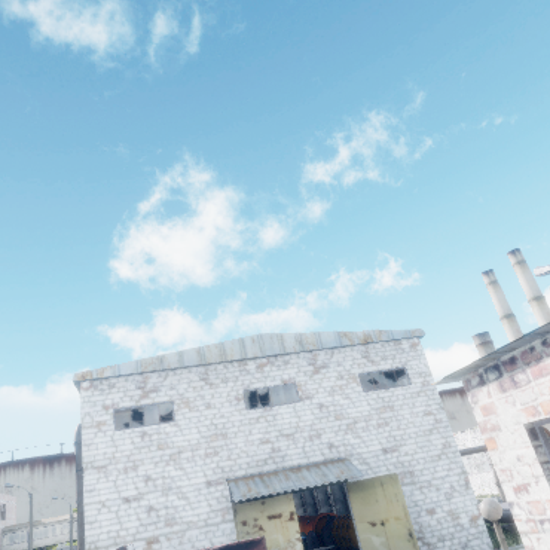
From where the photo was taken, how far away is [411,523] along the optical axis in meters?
20.9

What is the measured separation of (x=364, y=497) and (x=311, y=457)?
9.84 ft

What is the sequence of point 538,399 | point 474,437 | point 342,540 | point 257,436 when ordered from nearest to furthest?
point 538,399
point 257,436
point 342,540
point 474,437

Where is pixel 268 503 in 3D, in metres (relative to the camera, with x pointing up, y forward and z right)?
(-10.41, 21.13, -0.37)

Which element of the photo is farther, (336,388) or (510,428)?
(336,388)

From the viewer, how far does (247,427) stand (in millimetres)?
23322

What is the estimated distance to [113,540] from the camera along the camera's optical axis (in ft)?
65.0

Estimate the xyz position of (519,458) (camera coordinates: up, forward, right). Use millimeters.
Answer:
(-2033, 5292, 2636)

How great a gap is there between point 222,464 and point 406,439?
9.63 meters

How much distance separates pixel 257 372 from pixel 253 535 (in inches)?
299

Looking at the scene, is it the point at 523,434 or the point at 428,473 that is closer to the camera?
the point at 523,434

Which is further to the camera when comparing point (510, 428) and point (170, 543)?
point (170, 543)

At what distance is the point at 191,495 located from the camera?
2131cm

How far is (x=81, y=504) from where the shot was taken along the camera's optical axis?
83.2ft

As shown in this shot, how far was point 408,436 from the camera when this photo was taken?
24.9 m

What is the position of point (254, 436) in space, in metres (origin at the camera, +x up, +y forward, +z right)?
(-8.11, 23.19, -1.07)

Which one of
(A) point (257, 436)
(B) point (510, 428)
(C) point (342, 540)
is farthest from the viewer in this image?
(C) point (342, 540)

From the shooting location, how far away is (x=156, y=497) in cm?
2096

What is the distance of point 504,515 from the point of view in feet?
87.0

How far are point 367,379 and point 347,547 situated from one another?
35.0ft

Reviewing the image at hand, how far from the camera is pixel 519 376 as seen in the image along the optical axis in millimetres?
5205

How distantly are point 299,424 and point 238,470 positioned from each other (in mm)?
3813

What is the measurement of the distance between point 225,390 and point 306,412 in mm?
4347
